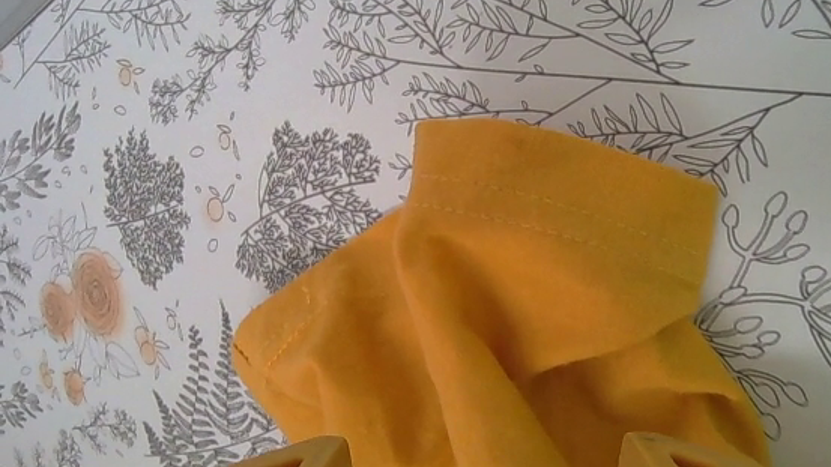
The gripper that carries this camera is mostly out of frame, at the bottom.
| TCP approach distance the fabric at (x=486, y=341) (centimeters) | 4.6 |
